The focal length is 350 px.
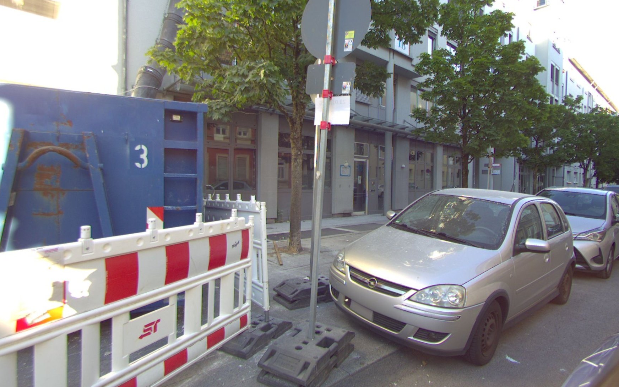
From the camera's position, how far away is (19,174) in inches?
109

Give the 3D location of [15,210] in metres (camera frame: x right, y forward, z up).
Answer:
(-2.27, 2.74, -0.12)

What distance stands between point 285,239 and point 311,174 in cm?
619

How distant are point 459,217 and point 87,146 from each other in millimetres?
3651

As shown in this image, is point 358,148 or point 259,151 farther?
point 358,148

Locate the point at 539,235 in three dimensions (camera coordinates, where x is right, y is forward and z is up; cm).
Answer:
(265, 407, -47)

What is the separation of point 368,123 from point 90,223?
35.6 ft

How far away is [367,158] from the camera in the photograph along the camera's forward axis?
14737mm

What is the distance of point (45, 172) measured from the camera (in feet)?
9.45

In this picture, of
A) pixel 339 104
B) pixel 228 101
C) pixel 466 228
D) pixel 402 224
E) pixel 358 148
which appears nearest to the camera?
pixel 339 104

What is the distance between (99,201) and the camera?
9.61 feet

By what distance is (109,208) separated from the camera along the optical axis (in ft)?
10.2

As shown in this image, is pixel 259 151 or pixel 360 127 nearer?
pixel 259 151

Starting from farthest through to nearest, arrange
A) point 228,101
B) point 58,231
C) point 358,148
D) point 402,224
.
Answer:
point 358,148 → point 228,101 → point 402,224 → point 58,231

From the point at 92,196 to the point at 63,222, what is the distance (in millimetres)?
298

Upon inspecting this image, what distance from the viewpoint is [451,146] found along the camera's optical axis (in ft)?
65.1

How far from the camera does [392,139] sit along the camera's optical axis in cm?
1603

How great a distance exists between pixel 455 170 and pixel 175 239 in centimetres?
1737

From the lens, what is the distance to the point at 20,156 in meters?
2.67

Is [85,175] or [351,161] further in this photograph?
[351,161]

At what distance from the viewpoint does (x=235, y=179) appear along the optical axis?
10.7 m

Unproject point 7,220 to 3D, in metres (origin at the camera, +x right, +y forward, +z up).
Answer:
(-2.31, 2.71, -0.20)

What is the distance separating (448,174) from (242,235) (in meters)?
14.8
